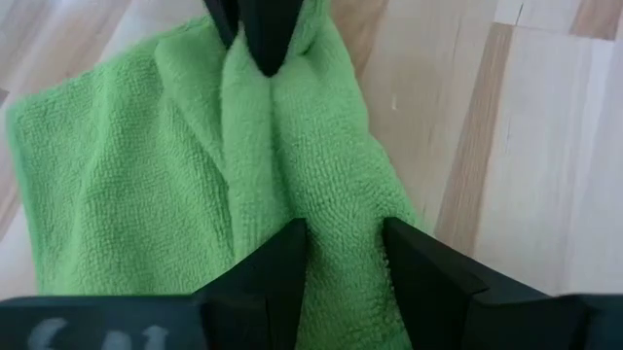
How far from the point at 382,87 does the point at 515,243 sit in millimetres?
76

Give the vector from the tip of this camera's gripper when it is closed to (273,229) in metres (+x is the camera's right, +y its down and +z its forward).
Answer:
(-0.025, -0.001, 0.001)

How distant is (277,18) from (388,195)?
7.4 centimetres

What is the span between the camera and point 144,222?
0.13 meters

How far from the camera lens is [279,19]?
0.11 meters

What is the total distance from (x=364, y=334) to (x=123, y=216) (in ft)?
0.34

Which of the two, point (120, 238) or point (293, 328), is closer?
point (293, 328)

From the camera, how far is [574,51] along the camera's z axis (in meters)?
0.12

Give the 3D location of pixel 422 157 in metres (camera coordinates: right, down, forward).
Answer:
(0.041, -0.008, 0.120)

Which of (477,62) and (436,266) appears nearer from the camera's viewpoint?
(436,266)

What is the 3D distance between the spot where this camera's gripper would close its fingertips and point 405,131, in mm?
47

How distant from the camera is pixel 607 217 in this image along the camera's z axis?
0.10 meters

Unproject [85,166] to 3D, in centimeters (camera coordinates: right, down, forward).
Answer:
(-10.1, -0.5, 13.8)

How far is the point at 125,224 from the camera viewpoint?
126mm

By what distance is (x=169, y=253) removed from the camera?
0.12 meters

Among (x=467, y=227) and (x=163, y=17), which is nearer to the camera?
(x=467, y=227)

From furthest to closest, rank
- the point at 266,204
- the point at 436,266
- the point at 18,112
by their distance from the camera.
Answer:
the point at 18,112, the point at 266,204, the point at 436,266

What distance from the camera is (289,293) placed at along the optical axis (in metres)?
0.08

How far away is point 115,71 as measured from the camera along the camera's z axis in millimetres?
142

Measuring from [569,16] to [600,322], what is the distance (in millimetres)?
137

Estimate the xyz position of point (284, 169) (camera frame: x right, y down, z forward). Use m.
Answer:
(-0.011, -0.003, 0.115)

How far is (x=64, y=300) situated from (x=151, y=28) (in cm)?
15.9

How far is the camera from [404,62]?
0.423ft

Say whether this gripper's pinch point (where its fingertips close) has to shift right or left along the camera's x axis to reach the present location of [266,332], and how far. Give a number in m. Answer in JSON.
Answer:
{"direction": "left", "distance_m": 0.019}

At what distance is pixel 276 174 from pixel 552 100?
107mm

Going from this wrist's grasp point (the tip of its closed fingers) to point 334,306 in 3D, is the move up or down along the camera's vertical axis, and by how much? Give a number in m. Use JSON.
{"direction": "down", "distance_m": 0.024}

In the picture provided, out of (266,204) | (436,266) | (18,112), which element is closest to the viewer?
(436,266)
